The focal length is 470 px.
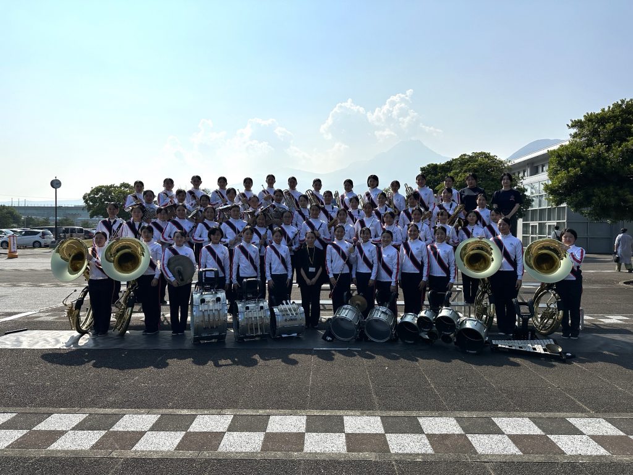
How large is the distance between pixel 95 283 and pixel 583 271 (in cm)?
2142

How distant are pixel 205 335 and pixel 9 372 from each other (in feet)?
9.03

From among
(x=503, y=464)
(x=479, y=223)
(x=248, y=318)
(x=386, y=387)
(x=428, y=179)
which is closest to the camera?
(x=503, y=464)

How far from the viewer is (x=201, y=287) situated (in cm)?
870

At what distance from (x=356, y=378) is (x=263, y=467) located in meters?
2.51

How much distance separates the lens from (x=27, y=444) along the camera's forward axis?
4.30 meters

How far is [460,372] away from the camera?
6.48 meters

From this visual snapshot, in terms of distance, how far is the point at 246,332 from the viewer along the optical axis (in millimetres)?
7930

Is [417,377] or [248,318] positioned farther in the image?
[248,318]

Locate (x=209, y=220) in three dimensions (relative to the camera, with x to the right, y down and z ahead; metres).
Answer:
(-2.34, -0.37, 10.29)

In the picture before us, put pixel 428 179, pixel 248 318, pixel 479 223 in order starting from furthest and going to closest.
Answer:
1. pixel 428 179
2. pixel 479 223
3. pixel 248 318

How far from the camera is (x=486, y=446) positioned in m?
4.28

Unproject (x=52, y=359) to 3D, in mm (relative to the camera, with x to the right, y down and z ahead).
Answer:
(-4031, 1853, 7137)

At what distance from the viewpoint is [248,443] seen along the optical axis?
14.3 ft

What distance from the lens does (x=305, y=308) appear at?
31.0ft

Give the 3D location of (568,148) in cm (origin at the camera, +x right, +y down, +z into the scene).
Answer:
(915, -325, 1700)

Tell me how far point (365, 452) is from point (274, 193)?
316 inches

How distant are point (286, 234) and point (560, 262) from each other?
17.1 feet

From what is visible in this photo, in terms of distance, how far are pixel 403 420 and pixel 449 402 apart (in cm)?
76

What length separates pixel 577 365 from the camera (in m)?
6.86

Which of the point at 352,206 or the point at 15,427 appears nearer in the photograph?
the point at 15,427

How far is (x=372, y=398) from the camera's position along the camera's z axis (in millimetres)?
5473

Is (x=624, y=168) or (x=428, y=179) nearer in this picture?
(x=624, y=168)
